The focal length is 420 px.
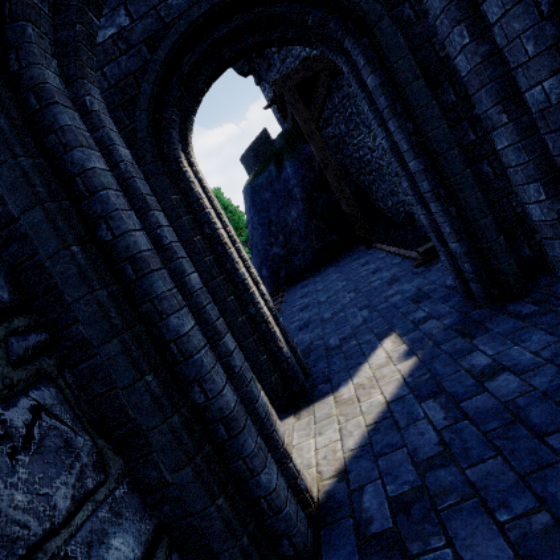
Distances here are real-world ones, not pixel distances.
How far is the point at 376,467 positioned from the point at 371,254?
828 centimetres

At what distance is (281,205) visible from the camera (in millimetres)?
13008

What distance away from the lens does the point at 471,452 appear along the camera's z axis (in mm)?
2110

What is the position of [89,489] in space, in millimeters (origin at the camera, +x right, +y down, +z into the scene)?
(-803, 880, 1727)

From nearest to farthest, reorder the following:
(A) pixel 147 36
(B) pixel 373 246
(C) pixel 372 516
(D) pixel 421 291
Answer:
(C) pixel 372 516, (A) pixel 147 36, (D) pixel 421 291, (B) pixel 373 246

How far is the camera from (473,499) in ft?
6.00

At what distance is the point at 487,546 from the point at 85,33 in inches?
114

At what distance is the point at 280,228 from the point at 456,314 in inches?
371

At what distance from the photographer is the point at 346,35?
3.55m

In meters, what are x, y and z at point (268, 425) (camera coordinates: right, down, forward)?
(-0.07, 0.78, 2.26)

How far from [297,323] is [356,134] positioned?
884 centimetres

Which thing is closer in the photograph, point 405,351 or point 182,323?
point 182,323

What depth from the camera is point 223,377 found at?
6.59 ft

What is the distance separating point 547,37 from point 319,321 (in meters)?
5.05

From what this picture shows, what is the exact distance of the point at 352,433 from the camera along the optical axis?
283 cm

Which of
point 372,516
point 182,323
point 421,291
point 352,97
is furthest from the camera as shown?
point 352,97

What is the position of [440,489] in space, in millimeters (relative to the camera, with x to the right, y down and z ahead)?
(730, 963, 1976)

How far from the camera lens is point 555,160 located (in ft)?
6.11

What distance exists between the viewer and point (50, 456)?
1.63 metres

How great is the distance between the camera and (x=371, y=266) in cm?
869

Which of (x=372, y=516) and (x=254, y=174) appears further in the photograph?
(x=254, y=174)

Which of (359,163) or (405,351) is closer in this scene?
(405,351)

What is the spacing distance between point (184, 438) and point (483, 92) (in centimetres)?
206
